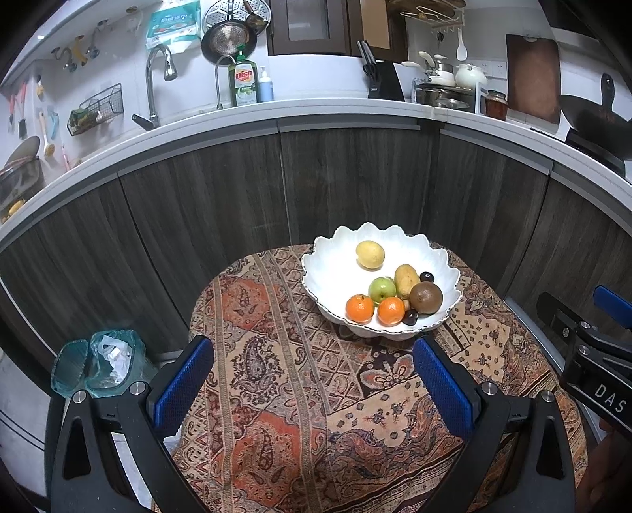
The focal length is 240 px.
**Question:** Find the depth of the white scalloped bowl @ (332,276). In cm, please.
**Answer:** 46.3 cm.

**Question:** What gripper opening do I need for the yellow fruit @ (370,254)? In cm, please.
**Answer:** 5.5 cm.

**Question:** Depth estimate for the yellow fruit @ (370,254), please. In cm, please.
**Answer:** 46.5 cm.

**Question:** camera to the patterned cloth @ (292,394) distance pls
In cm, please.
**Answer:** 29.8 cm.

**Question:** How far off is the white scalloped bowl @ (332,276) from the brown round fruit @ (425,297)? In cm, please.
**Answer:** 18.2 cm.

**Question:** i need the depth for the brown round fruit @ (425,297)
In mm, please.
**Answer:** 351 mm.

